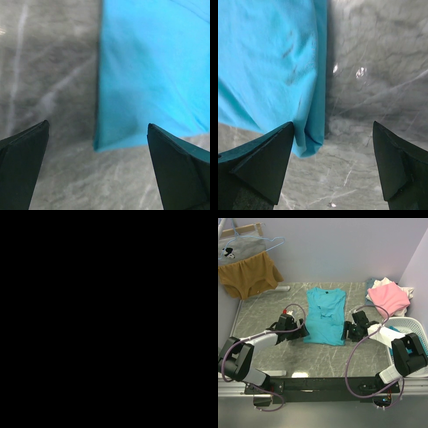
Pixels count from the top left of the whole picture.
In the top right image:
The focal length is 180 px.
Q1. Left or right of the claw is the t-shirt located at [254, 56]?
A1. left

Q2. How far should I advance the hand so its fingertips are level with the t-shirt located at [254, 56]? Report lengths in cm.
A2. 4.2

